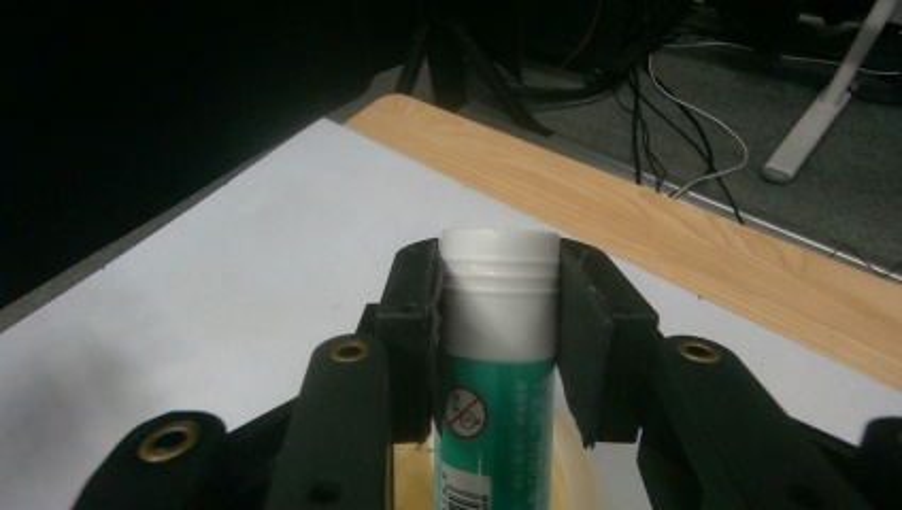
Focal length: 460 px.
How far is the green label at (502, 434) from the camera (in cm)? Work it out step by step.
Real span ~ 2.1 cm
Edge pixels: (444, 432), (550, 436)
Span in the image = sqrt((550 - 444)**2 + (436 - 432)**2) = 106 px
Distance from the camera = focal length * real span / span in the image = 460 * 2.1 / 106 = 9.1 cm
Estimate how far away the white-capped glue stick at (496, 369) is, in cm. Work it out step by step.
Real span ~ 2.1 cm
Edge pixels: (446, 368), (553, 371)
Span in the image = sqrt((553 - 446)**2 + (371 - 368)**2) = 107 px
Distance from the camera = focal length * real span / span in the image = 460 * 2.1 / 107 = 9.0 cm
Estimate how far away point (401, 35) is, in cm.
134.4
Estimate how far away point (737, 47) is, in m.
1.57
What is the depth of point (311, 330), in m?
0.32
